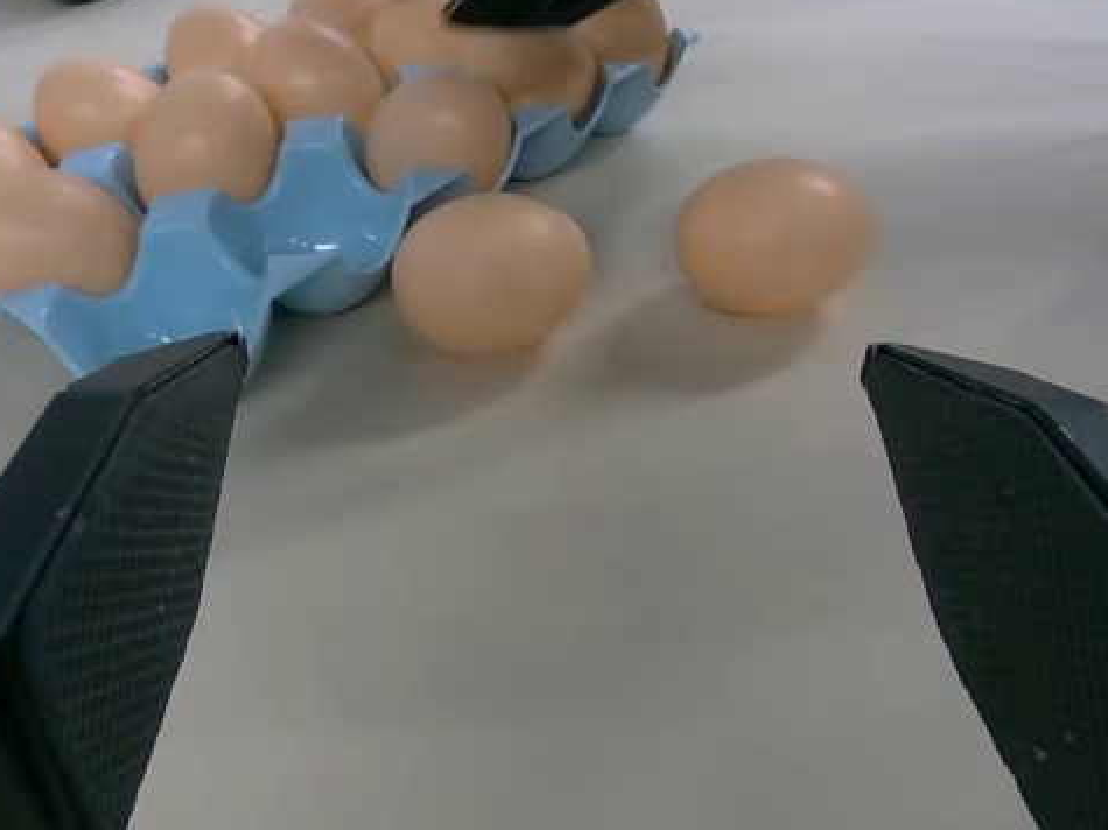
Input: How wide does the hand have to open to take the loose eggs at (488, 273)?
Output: The real width of the loose eggs at (488, 273) is roughly 0.048 m.
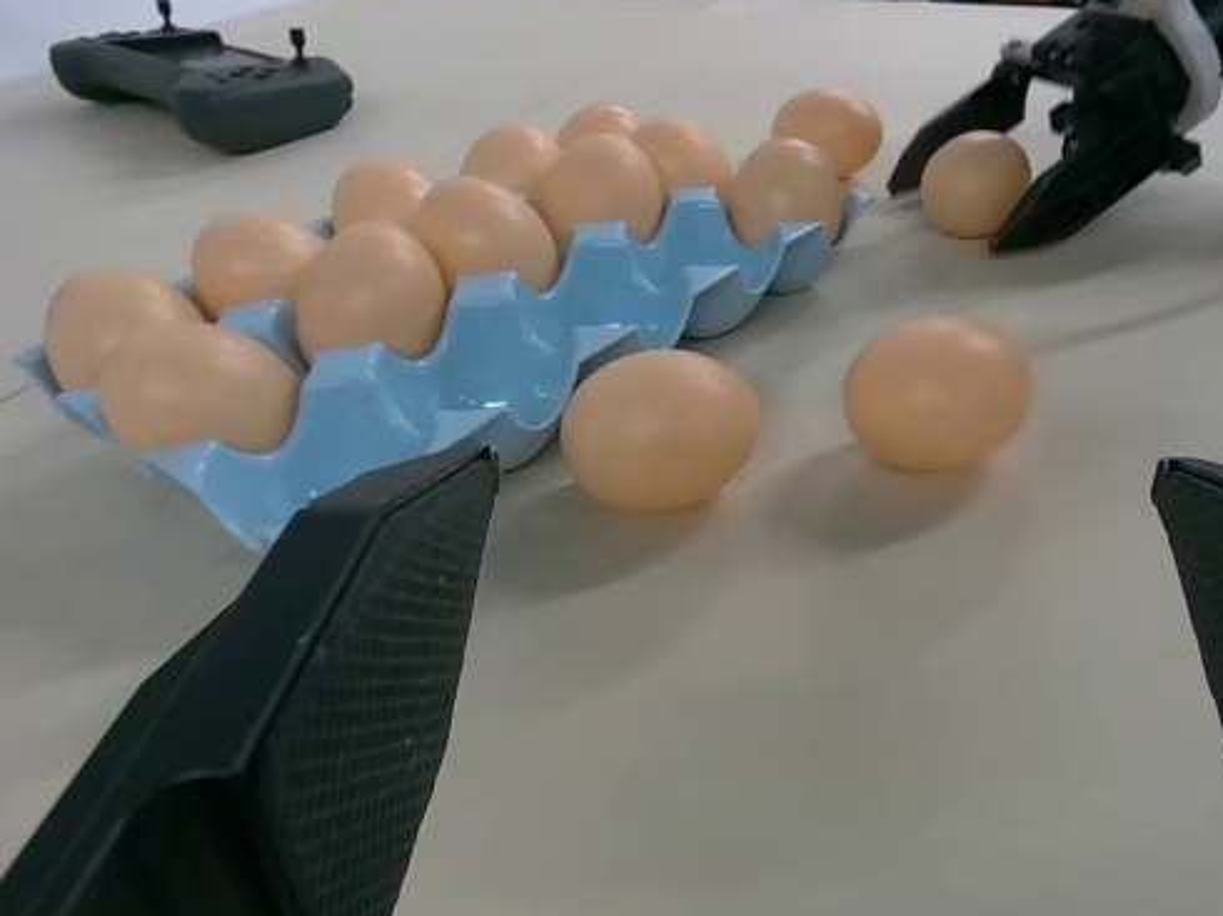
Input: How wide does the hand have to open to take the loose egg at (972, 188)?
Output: The real width of the loose egg at (972, 188) is roughly 0.036 m.
